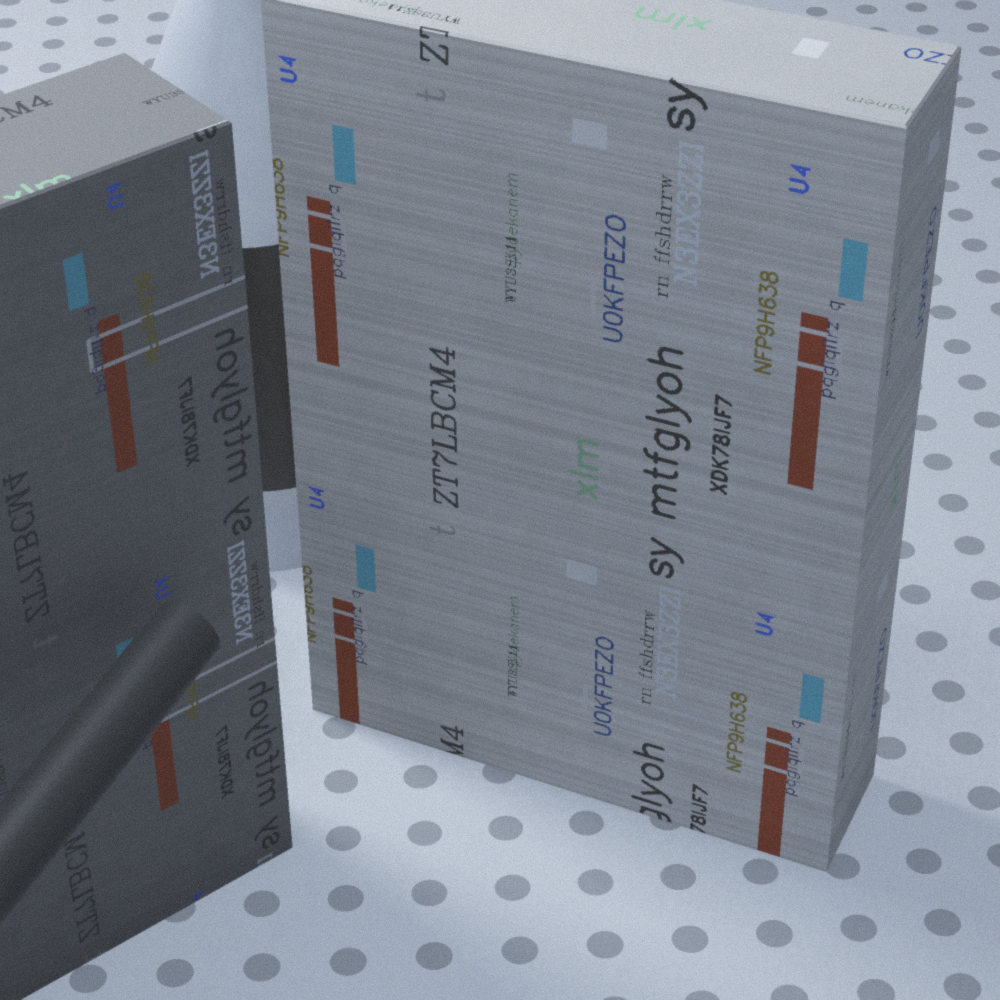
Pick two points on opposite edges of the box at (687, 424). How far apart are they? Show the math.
True span ≈ 20.6 cm
Opposite edges: (288, 377), (912, 452)
Span in the image = √((912 − 288)² + (452 − 377)²) = 628 px
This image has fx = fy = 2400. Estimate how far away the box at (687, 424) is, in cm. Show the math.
Depth = focal length × true span / span in the image = 2400 × 20.6 / 628 = 78.7 cm
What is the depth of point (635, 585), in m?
0.784
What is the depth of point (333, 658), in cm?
86.7
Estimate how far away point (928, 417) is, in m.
1.035
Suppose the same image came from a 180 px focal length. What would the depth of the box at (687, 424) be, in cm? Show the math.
Depth = focal length × true span / span in the image = 180 × 20.6 / 628 = 5.9 cm
